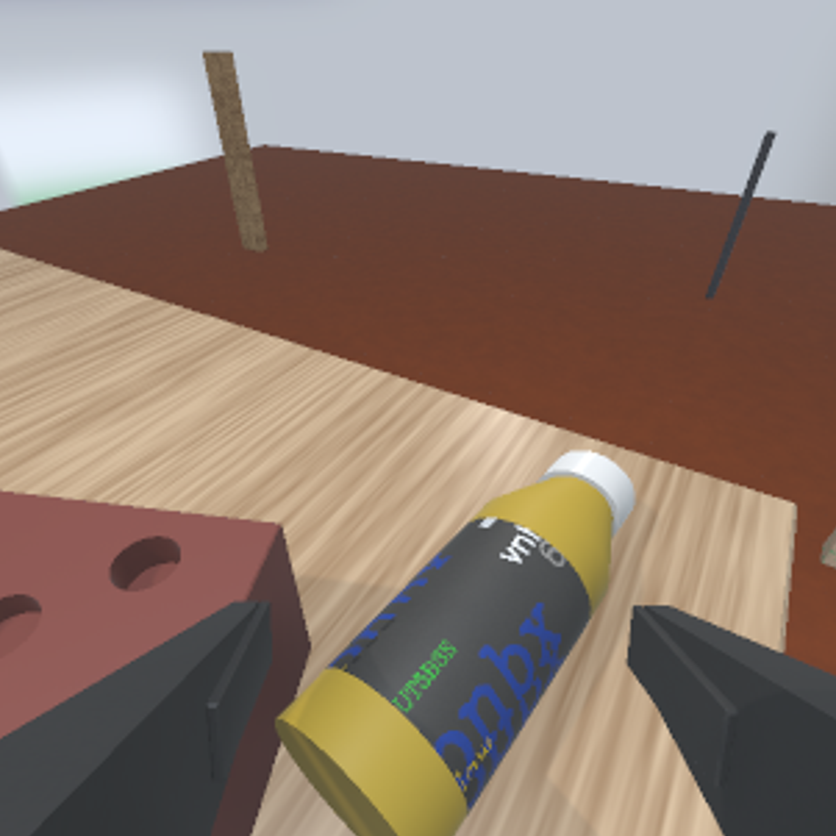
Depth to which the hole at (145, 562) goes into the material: 0.4 inches
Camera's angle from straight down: 54°
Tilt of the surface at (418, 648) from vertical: 85°
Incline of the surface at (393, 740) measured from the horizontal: 16°
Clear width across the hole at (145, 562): 0.6 inches
